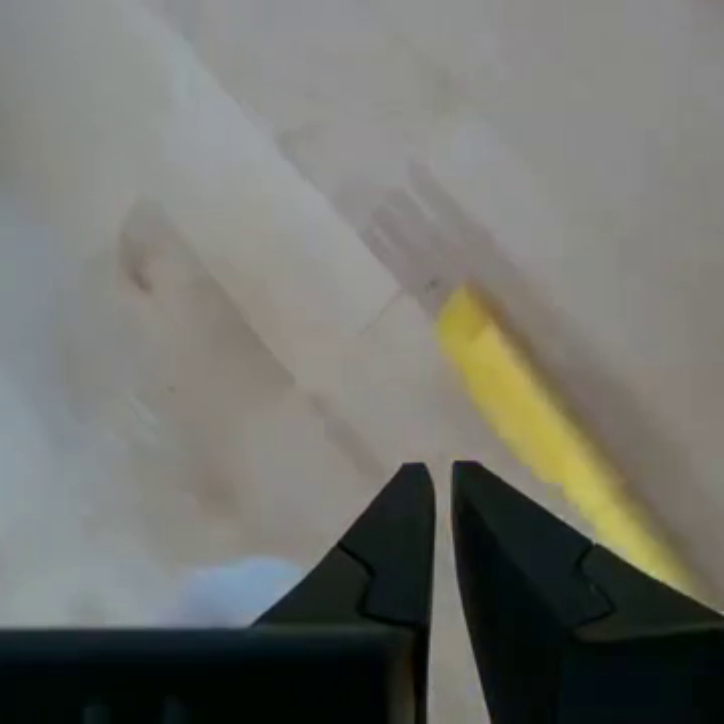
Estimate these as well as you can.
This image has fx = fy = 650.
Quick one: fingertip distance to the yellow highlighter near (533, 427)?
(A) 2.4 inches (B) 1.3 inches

A

